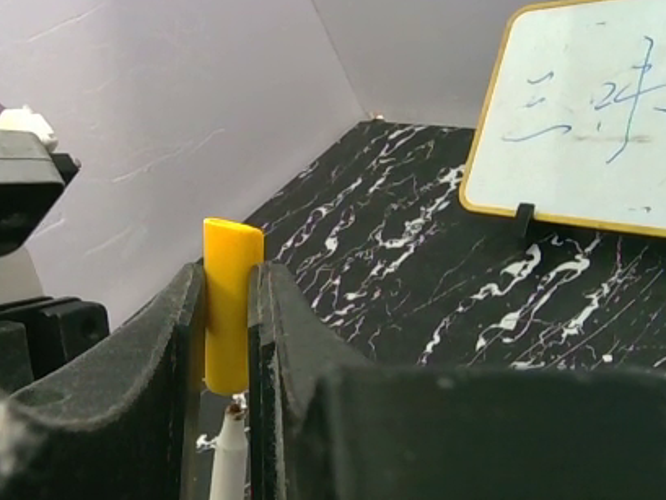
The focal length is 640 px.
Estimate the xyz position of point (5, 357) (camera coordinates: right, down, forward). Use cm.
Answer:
(-9.8, 3.2, 18.4)

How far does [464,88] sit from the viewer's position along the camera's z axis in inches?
31.16

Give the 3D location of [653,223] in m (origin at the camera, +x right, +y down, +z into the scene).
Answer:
(0.234, -0.020, 0.494)

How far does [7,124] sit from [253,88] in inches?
25.85

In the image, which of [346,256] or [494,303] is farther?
[346,256]

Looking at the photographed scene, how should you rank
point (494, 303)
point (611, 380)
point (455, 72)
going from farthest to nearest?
point (455, 72), point (494, 303), point (611, 380)

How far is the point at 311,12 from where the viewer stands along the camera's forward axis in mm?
876

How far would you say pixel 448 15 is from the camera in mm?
733

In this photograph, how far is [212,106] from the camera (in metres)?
0.813

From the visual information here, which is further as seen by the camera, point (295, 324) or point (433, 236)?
point (433, 236)

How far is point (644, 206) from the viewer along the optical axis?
19.84 inches

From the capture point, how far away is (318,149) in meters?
0.932

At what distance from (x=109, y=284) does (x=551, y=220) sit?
20.23 inches

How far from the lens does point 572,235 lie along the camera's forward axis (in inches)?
22.39

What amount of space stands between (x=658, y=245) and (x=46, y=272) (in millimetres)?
622

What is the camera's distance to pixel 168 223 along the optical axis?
809mm

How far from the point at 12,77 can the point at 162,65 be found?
0.178 metres

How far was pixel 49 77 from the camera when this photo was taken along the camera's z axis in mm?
682

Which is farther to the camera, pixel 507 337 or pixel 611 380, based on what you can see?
pixel 507 337

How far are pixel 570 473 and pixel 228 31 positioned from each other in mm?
838

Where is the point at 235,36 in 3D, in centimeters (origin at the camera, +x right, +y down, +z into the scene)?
(-12.7, -27.9, 81.2)

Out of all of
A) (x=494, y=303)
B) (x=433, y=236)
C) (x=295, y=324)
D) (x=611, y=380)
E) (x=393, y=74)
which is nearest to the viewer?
(x=611, y=380)

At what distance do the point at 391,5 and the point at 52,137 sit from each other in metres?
0.647
